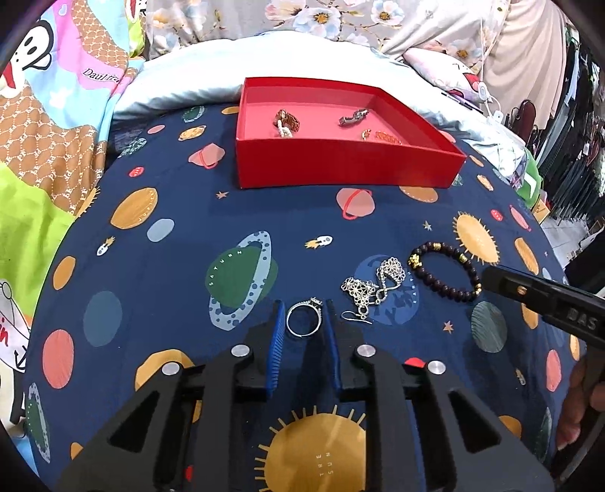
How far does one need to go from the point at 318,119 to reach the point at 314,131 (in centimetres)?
4.4

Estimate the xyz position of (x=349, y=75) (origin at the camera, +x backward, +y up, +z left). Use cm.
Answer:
(-43.2, 40.2, -11.2)

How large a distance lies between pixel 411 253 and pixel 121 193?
281mm

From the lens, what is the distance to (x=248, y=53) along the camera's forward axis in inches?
21.18

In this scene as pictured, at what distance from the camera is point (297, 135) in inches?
10.50

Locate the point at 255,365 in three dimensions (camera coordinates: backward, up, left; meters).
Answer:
(-0.070, -0.040, 0.016)

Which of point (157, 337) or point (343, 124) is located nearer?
point (157, 337)

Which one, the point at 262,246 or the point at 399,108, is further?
the point at 399,108

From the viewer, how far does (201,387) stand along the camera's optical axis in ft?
0.193

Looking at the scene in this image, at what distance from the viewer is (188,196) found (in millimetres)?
186

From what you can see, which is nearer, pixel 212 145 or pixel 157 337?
pixel 157 337

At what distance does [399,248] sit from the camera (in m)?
0.174

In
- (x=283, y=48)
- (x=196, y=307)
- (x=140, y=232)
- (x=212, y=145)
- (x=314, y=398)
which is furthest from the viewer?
(x=283, y=48)

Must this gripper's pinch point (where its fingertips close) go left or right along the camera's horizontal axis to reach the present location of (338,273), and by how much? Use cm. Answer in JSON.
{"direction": "right", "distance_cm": 2.4}

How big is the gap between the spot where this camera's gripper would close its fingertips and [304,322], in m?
0.011

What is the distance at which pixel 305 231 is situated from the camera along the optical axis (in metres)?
0.174

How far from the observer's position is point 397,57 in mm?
818

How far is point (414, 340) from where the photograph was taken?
13.1cm

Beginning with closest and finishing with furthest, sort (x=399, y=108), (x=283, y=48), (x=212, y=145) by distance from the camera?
(x=212, y=145), (x=399, y=108), (x=283, y=48)

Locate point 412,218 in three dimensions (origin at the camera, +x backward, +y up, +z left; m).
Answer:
(-0.196, 0.025, -0.101)

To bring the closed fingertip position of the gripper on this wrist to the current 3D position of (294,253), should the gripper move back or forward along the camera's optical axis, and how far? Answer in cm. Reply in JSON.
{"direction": "forward", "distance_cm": 3.1}

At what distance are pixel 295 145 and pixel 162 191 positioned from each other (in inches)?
5.19

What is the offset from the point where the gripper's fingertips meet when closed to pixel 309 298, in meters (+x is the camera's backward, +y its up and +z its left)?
(-0.012, 0.002, -0.005)

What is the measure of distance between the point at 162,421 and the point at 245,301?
0.327ft

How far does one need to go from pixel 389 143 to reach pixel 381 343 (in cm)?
16.0

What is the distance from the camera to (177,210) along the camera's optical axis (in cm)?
17.5

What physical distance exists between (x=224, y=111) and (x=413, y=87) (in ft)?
1.874
